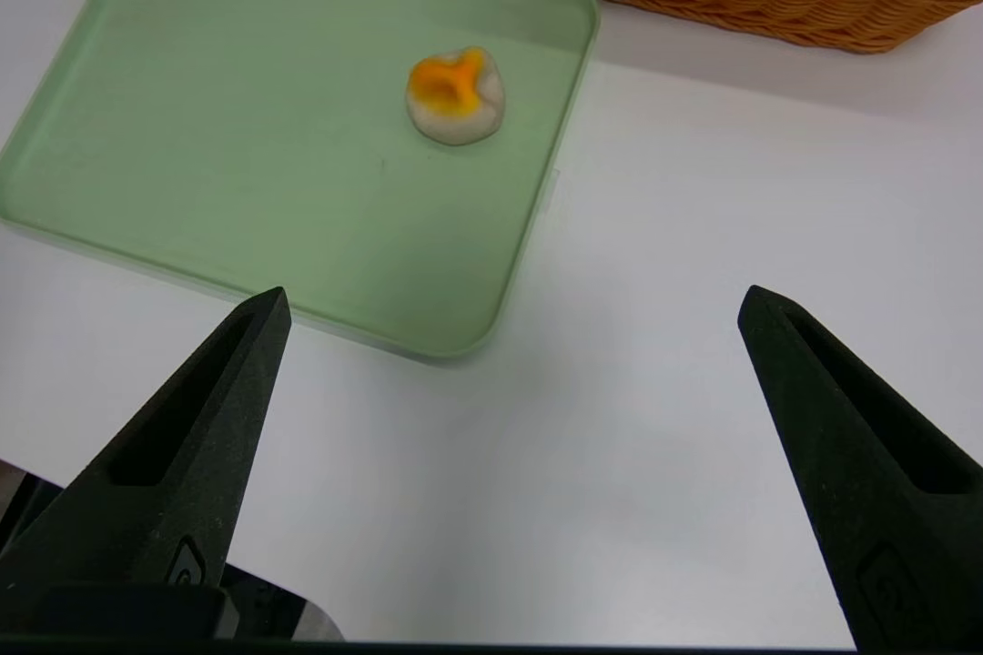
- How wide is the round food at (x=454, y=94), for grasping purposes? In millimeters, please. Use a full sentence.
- The true width of the round food at (x=454, y=94) is 59 millimeters.
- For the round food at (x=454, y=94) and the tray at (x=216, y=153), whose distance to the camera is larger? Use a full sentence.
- Comparing the tray at (x=216, y=153) and the round food at (x=454, y=94), the more distant object is the tray.
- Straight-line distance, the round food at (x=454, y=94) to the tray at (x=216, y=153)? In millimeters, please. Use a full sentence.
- The distance of the round food at (x=454, y=94) from the tray at (x=216, y=153) is about 177 millimeters.
